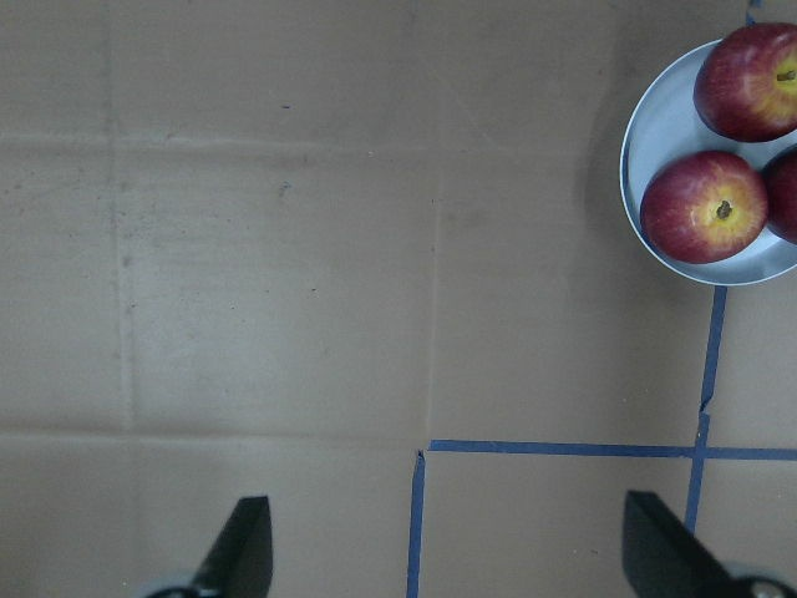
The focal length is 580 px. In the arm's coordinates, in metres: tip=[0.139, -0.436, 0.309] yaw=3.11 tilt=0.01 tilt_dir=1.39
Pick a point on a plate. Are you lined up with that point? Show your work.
Plate: pixel (665, 130)
Going straight down, the gripper lands at: (418, 330)
Error right in the image ~ 0.192 m
Error up in the image ~ 0.155 m
Image right, in the arm's axes = (cos(yaw), sin(yaw)) = (cos(3.11), sin(3.11)) = (-1.000, 0.032)
Image up, in the arm's axes = (-sin(yaw), cos(yaw)) = (-0.032, -1.000)
Move = error right * image right + error up * image up = 0.192 * (-1.000, 0.032) + 0.155 * (-0.032, -1.000) = (-0.197, -0.149) m
Target = tip + move = (0.139, -0.436) + (-0.197, -0.149) = (-0.058, -0.585) m
Distance to move = sqrt((-0.197)**2 + (-0.149)**2) = 0.247 m
Lined up (within 0.02 m)? 0.247 >= 0.02, so no
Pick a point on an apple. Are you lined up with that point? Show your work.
Apple: pixel (745, 84)
Going straight down, the gripper lands at: (418, 330)
Error right in the image ~ 0.215 m
Error up in the image ~ 0.173 m
Image right, in the arm's axes = (cos(yaw), sin(yaw)) = (cos(3.11), sin(3.11)) = (-1.000, 0.032)
Image up, in the arm's axes = (-sin(yaw), cos(yaw)) = (-0.032, -1.000)
Move = error right * image right + error up * image up = 0.215 * (-1.000, 0.032) + 0.173 * (-0.032, -1.000) = (-0.221, -0.166) m
Target = tip + move = (0.139, -0.436) + (-0.221, -0.166) = (-0.082, -0.602) m
Distance to move = sqrt((-0.221)**2 + (-0.166)**2) = 0.276 m
Lined up (within 0.02 m)? 0.276 >= 0.02, so no
